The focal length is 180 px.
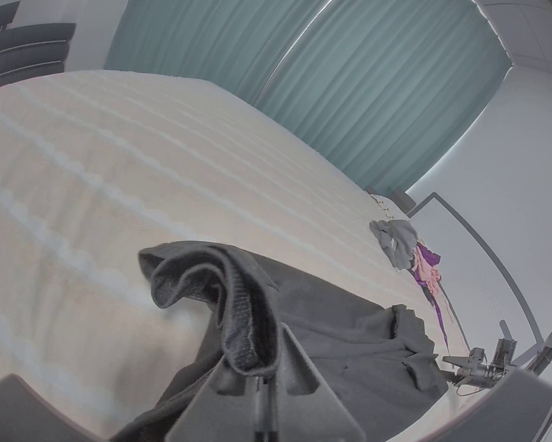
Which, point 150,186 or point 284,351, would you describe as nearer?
point 284,351

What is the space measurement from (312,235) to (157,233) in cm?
24.6

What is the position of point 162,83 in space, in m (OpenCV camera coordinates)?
(-0.379, -0.478, 0.474)

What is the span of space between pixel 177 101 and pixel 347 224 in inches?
22.64

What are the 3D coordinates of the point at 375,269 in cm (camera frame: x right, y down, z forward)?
(24.7, 11.6, 41.0)

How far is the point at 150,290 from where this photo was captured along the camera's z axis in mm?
111

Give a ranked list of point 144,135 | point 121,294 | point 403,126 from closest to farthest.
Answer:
point 121,294 < point 144,135 < point 403,126

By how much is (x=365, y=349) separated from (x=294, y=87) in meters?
1.64

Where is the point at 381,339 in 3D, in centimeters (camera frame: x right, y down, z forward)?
(15.7, 17.0, 21.5)

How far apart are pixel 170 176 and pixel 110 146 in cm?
9.3

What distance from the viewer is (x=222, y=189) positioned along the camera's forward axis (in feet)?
0.84

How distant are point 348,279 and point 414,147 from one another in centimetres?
185.8

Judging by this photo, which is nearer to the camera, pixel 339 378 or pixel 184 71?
pixel 339 378

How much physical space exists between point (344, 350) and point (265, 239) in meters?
0.16

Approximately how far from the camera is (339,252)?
0.34 metres

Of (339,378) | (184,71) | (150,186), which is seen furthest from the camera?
(184,71)

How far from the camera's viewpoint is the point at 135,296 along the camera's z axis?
10.1 centimetres

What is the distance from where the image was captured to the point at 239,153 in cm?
37.5

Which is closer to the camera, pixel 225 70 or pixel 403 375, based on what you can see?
pixel 403 375

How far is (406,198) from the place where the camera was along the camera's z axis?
1.61 m

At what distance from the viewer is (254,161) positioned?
1.303 ft

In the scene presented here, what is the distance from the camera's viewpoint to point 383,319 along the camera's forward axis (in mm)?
251

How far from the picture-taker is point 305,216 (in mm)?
356
